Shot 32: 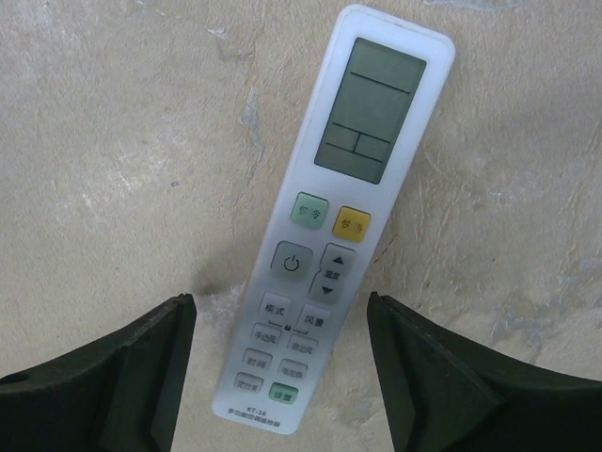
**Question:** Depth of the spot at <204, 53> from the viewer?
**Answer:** 13.3cm.

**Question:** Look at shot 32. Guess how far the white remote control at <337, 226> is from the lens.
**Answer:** 12.9cm.

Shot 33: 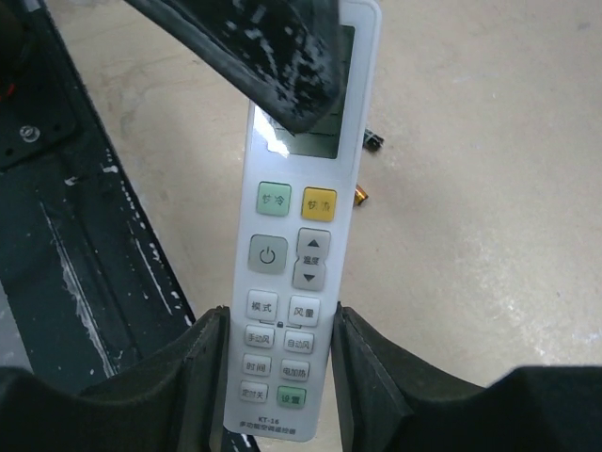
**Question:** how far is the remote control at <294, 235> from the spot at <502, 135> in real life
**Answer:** 24.7cm.

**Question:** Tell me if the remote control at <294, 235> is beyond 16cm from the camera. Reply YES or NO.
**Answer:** NO.

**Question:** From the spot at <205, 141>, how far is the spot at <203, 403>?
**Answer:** 25.6cm.

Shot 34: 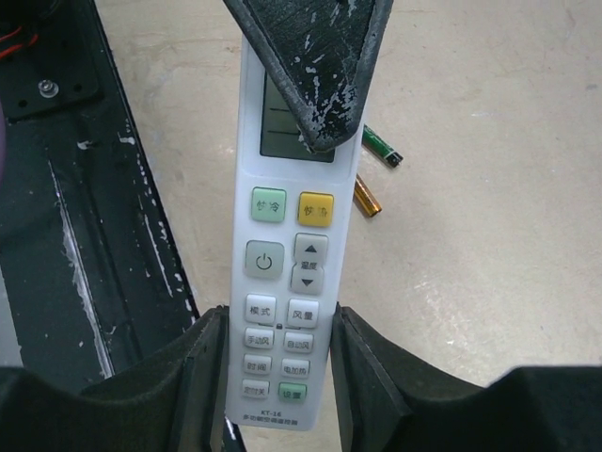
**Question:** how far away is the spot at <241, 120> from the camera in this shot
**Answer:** 11.6cm.

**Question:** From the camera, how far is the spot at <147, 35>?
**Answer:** 32.6cm.

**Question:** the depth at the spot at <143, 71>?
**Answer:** 31.8cm.

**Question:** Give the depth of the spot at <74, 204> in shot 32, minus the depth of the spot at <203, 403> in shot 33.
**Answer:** 6.3cm.

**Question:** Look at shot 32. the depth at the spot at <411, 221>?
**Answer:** 15.1cm.

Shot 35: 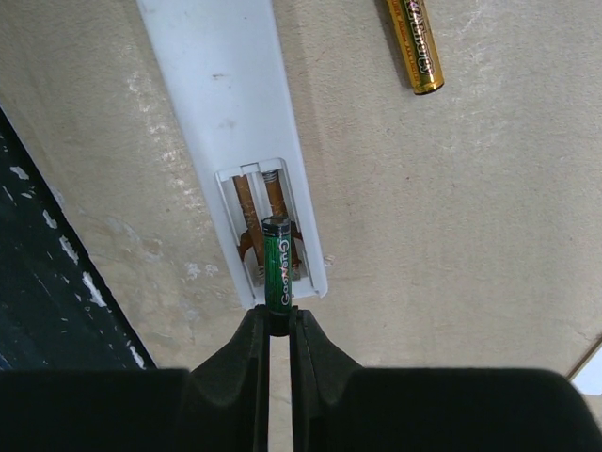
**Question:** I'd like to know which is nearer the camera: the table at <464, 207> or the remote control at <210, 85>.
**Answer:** The remote control.

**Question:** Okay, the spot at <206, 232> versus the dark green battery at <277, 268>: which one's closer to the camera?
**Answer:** The dark green battery at <277, 268>.

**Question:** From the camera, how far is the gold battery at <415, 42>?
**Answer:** 12.9cm.

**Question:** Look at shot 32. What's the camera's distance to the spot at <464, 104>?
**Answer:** 13.8cm.

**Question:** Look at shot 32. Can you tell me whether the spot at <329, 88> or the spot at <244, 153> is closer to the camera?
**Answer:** The spot at <329, 88>.

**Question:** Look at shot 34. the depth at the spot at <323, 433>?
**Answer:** 26.6cm.

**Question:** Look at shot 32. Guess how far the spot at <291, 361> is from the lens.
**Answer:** 14.5cm.

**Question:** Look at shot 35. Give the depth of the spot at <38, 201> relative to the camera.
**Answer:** 15.1cm.

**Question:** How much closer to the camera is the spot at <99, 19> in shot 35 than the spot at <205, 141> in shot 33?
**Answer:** 18.8cm.

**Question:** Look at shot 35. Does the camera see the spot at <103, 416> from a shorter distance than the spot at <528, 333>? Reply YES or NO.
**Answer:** YES.

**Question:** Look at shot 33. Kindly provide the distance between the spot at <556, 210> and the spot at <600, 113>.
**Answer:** 8.6cm.

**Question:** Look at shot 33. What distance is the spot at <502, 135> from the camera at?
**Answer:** 30.8cm.

